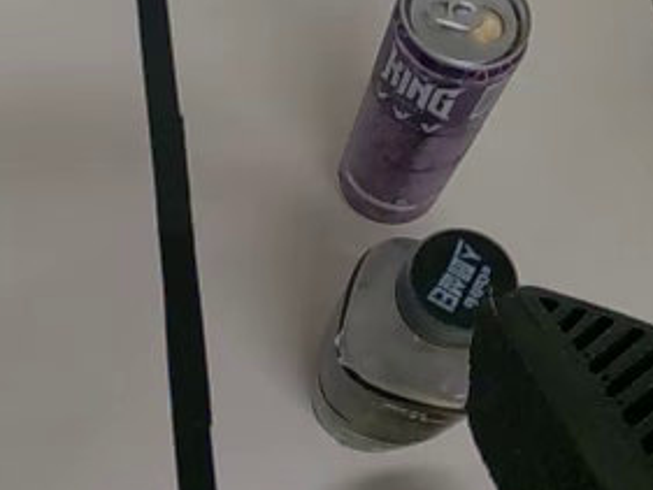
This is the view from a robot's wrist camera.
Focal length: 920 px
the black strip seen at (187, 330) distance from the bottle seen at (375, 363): 0.149 meters
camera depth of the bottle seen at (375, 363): 0.350 meters
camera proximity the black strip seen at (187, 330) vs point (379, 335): Point (379, 335)
